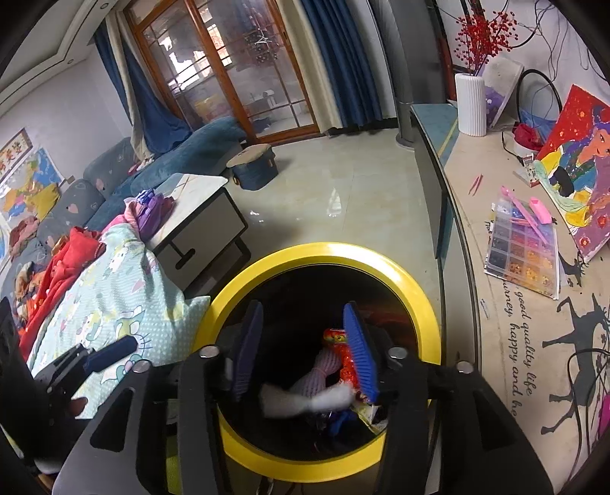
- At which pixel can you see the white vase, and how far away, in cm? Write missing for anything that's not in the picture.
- [471, 103], 44 cm
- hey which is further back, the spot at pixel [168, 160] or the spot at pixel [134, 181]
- In this photo, of the spot at pixel [168, 160] and the spot at pixel [134, 181], the more distant one is the spot at pixel [134, 181].
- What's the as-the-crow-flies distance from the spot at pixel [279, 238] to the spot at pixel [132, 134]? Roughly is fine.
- In the real scene, the spot at pixel [279, 238] and the spot at pixel [132, 134] are separated by 216 cm, point to point.
